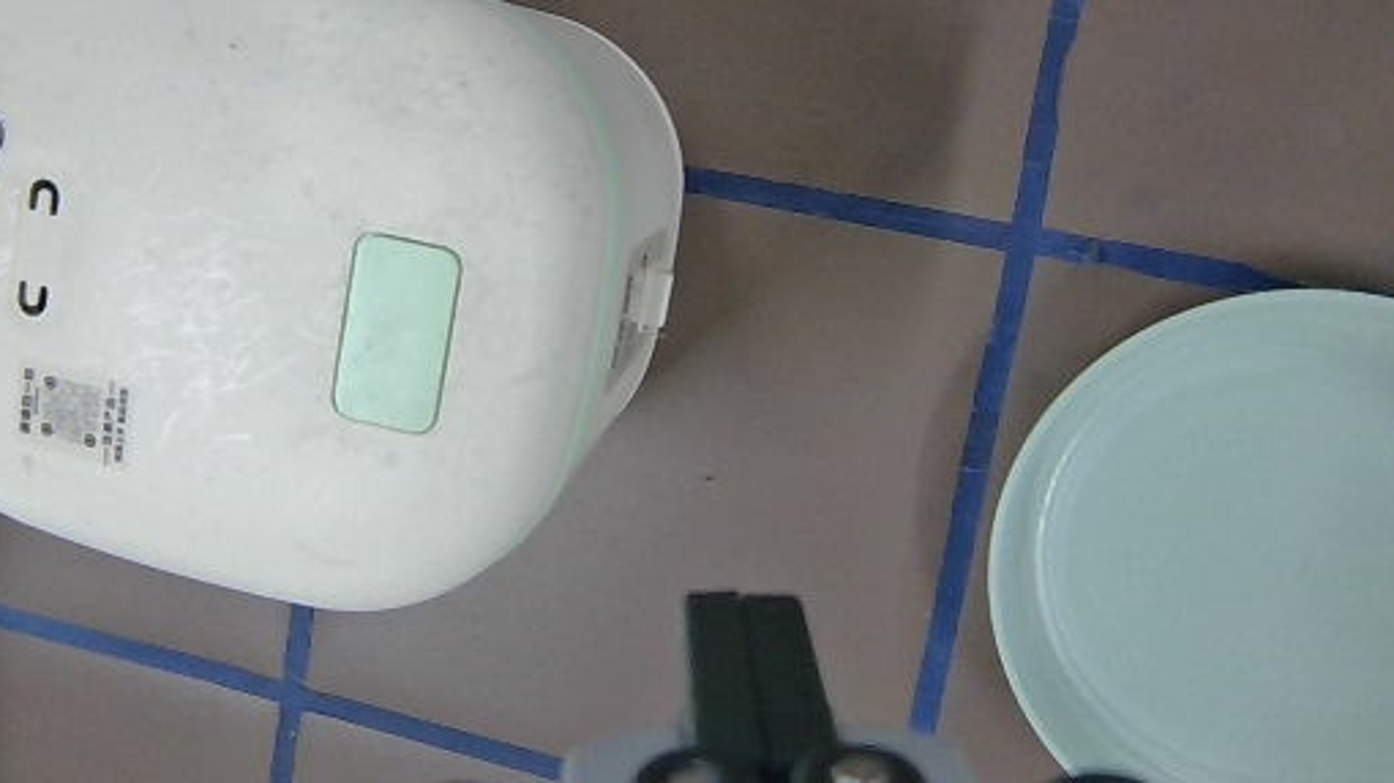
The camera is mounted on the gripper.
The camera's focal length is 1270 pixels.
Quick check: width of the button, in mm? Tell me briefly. Around 26 millimetres, I'd say.
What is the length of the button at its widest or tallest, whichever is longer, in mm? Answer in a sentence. It's about 45 millimetres long.
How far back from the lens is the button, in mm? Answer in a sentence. Its depth is about 297 millimetres.
